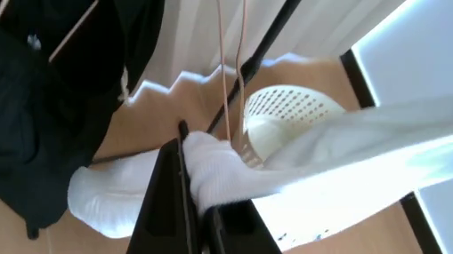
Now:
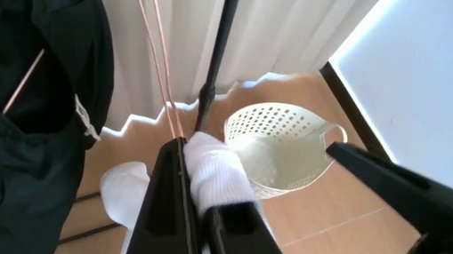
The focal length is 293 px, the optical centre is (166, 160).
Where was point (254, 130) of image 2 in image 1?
[269, 112]
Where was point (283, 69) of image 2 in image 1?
[303, 52]
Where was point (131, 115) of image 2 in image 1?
[144, 82]
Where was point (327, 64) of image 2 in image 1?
[348, 51]
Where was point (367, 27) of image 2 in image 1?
[399, 15]
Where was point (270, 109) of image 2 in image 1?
[291, 92]
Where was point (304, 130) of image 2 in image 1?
[321, 117]
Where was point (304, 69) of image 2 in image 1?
[325, 54]
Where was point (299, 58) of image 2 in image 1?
[322, 42]
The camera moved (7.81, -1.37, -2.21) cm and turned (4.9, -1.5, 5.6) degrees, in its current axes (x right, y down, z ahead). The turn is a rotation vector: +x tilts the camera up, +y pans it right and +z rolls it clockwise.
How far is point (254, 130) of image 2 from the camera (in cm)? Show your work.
In image 1: (269, 112)
Lens distortion: small
With the camera's turn undone = (269, 112) rotated by (-4.9, 1.5, -5.6) degrees = (272, 127)
Shift in x = 272 - 254 = 18 px
Pixels from centre = 272 - 166 = 106 px
Depth = (focal length * move right - pixels from centre * move ahead) / shift = (293 * 7.81 - 106 * (-2.21)) / 18 = (2288.33 - (-234.26)) / 18 = 2522.59 / 18 = 140.1 cm
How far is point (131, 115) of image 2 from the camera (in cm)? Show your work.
In image 1: (144, 82)
Lens distortion: small
With the camera's turn undone = (144, 82) rotated by (-4.9, 1.5, -5.6) degrees = (146, 110)
Shift in x = 146 - 131 = 15 px
Pixels from centre = 146 - 166 = -20 px
Depth = (focal length * move right - pixels from centre * move ahead) / shift = (293 * 7.81 - (-20) * (-2.21)) / 15 = (2288.33 - 44.2) / 15 = 2244.13 / 15 = 149.6 cm
